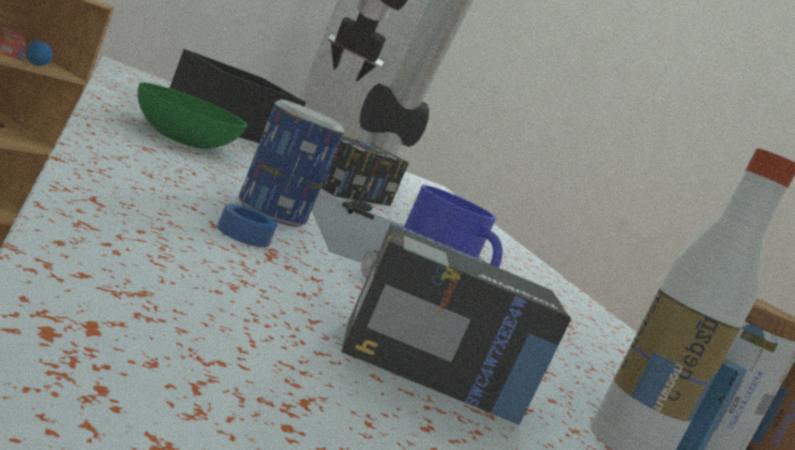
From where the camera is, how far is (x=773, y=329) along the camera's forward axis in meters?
0.600

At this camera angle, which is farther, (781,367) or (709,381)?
(781,367)

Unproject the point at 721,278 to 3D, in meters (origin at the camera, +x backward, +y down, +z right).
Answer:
(-0.527, 0.036, 0.217)

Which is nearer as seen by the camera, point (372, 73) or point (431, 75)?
point (431, 75)

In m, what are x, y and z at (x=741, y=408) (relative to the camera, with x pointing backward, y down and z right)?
(-0.609, 0.142, 0.266)

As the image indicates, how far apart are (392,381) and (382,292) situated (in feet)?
0.189

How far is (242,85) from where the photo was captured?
113.7cm

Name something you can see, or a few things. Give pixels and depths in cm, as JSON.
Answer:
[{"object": "bottle", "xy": [694, 318], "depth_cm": 53.2}]

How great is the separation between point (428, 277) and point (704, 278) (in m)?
0.188

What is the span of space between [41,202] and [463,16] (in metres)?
0.887

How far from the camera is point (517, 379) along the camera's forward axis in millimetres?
519

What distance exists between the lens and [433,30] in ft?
4.231

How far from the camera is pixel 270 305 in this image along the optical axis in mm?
547

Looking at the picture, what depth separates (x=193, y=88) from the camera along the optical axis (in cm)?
116.8

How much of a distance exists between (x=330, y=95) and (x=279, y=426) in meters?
3.007

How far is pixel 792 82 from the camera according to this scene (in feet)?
11.660

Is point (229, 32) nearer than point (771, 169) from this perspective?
No

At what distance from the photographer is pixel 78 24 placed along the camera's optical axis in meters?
1.909
